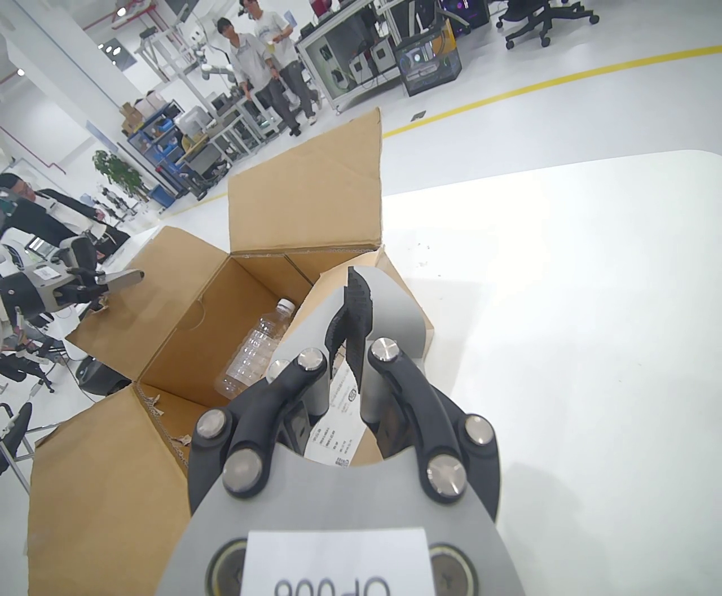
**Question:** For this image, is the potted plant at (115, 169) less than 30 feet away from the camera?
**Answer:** yes

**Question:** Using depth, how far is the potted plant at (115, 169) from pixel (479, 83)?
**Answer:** approximately 19.7 feet

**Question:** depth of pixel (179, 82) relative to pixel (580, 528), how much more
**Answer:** approximately 13.9 feet

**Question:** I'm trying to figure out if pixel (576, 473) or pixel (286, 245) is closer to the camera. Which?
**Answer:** pixel (576, 473)

